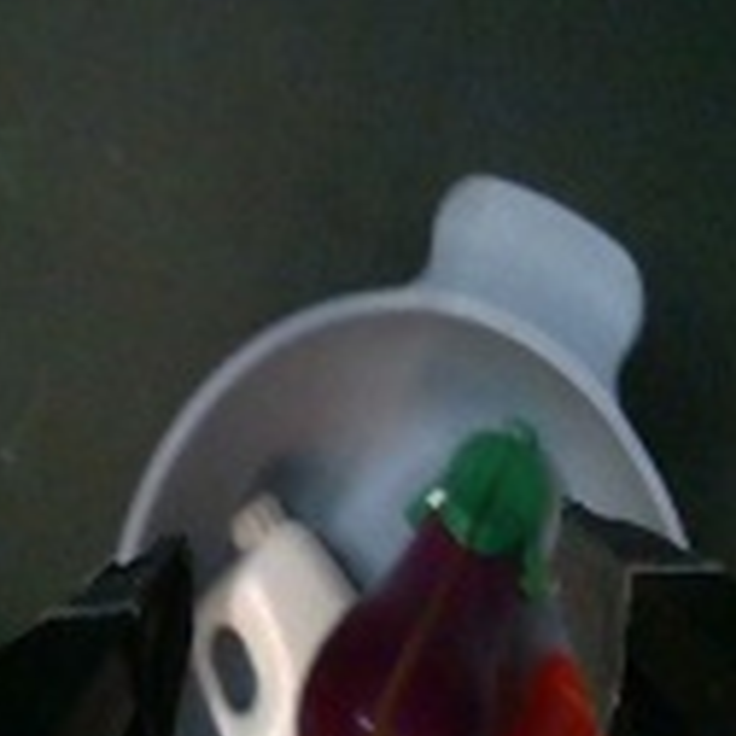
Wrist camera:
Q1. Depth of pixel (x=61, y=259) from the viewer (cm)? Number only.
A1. 23.5

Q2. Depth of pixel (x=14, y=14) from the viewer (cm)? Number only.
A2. 23.8

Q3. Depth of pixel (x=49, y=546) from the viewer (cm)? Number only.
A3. 23.5

